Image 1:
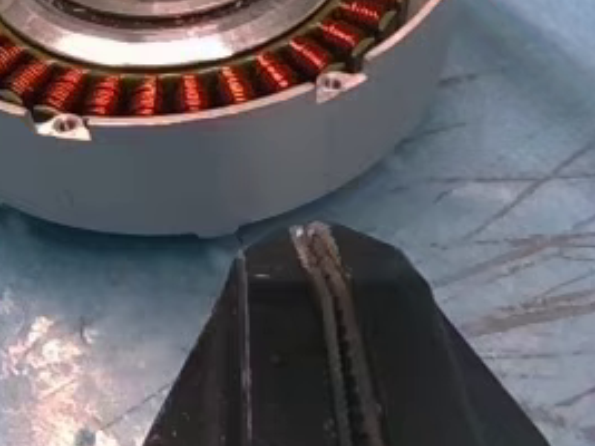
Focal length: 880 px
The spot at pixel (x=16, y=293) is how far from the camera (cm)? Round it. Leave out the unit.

13

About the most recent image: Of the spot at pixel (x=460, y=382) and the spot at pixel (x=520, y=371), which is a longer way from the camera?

spot at pixel (x=520, y=371)

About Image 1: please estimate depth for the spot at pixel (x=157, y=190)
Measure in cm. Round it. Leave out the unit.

12

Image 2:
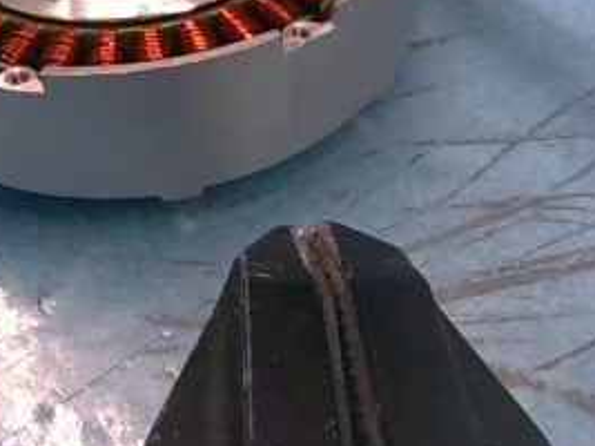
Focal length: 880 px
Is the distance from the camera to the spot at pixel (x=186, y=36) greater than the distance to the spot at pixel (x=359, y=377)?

Yes.

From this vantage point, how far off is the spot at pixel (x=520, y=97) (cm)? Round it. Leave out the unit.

15

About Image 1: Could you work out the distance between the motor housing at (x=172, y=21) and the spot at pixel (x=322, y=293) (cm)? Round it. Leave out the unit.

6

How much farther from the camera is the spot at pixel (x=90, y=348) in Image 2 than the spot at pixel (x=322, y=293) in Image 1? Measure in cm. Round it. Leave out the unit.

4

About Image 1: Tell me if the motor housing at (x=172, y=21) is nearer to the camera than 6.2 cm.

No.

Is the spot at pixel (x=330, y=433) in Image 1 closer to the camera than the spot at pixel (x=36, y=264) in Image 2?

Yes.

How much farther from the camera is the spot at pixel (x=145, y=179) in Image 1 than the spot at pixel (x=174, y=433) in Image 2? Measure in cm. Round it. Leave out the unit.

5

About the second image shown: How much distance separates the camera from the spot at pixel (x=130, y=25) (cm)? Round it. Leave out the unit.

12

